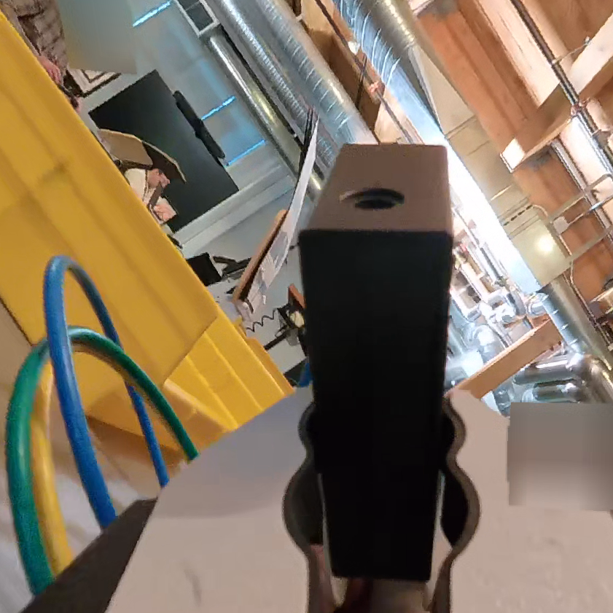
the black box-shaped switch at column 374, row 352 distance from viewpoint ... 10.6 cm
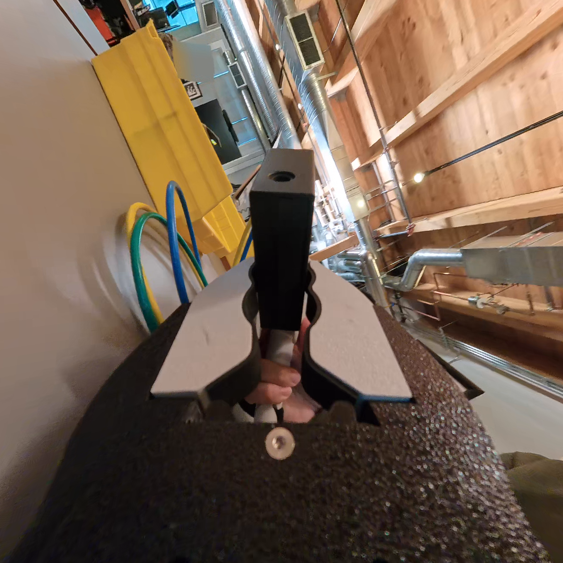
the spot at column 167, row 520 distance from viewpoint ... 4.0 cm
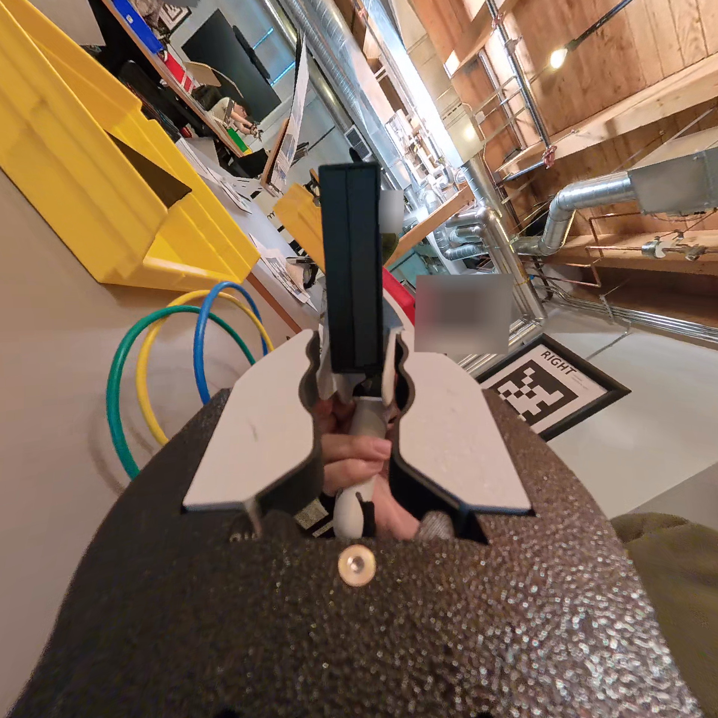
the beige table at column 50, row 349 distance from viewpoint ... 20.8 cm
